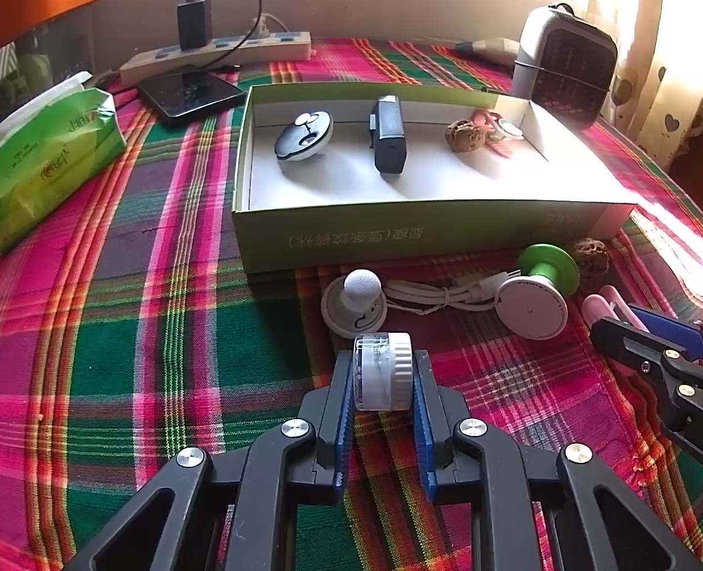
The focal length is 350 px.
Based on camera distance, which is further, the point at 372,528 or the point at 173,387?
the point at 173,387

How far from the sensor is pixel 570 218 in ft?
0.533

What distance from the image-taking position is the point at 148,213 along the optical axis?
17.5cm

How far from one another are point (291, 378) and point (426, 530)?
0.244ft

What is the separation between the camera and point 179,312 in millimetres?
139

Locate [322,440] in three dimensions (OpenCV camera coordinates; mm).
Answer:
(-7, 36, 75)

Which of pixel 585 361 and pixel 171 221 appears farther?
pixel 171 221

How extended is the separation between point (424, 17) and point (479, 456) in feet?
2.117

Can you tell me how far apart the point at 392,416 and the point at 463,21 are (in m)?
0.655

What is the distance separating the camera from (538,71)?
258 mm

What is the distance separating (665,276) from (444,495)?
0.804 feet

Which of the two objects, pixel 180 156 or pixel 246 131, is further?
pixel 180 156

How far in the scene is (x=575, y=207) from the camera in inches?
6.10

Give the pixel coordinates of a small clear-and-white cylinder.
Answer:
(382, 371)

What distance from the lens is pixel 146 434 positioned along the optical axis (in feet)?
0.347

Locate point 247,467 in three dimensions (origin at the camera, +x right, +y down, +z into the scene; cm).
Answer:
(-2.3, 3.9, 6.5)

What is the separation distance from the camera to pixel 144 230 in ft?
0.545

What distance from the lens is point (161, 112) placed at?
0.241 metres
